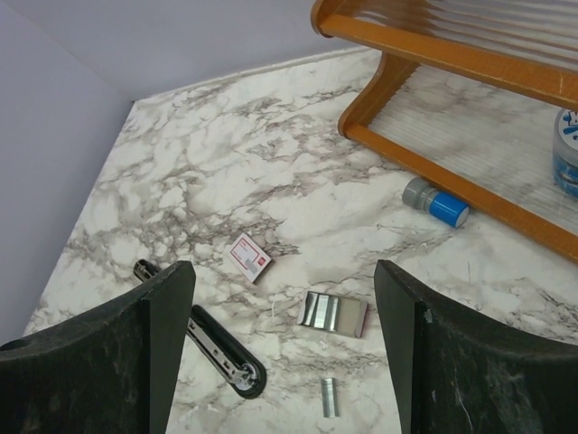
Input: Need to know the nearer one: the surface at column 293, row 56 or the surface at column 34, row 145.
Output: surface at column 293, row 56
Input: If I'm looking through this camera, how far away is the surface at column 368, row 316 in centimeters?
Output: 40.8
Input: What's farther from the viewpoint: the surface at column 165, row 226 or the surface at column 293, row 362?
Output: surface at column 165, row 226
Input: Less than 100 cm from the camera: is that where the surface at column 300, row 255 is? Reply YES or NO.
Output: YES
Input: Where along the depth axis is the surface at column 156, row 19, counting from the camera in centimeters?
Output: 67.6
